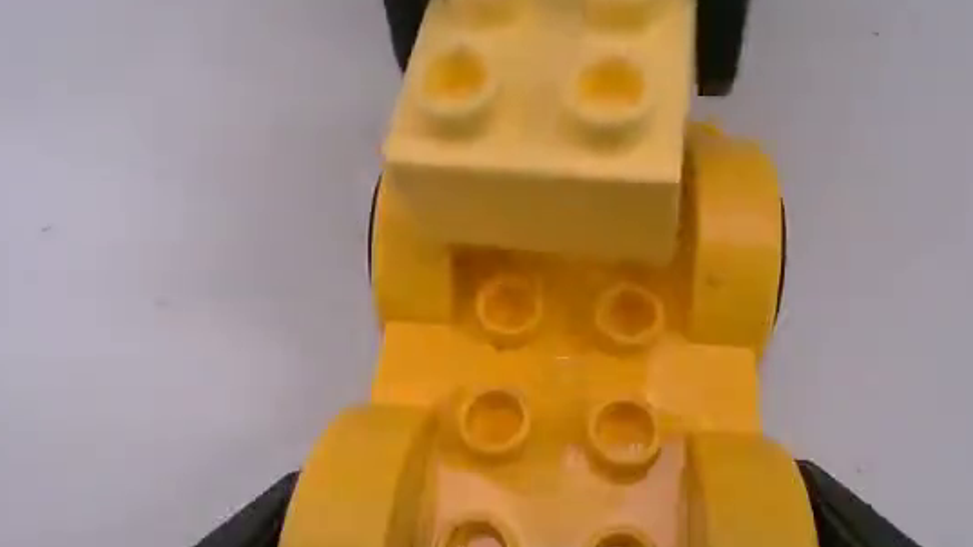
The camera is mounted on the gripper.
the pale yellow block located at (549,105) alignment move from the tool axis (m; count left and up as positive) = (+0.00, +0.05)
